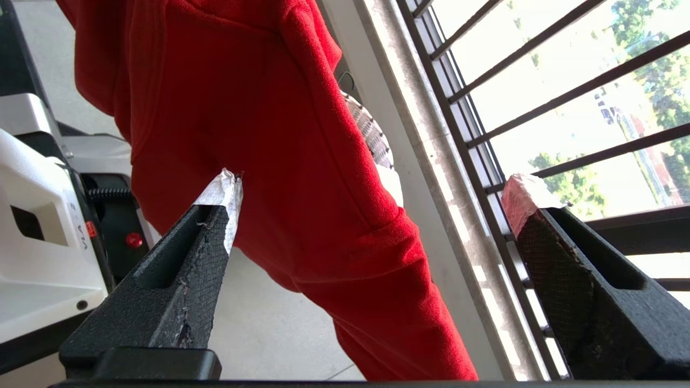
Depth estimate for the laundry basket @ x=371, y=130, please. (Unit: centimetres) 81.9
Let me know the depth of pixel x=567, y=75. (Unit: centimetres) 69.2
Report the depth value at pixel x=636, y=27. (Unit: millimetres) 578
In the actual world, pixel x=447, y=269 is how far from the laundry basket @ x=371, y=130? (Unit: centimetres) 47.2
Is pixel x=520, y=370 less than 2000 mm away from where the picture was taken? Yes.
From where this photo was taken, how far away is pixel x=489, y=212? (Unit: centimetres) 90.9
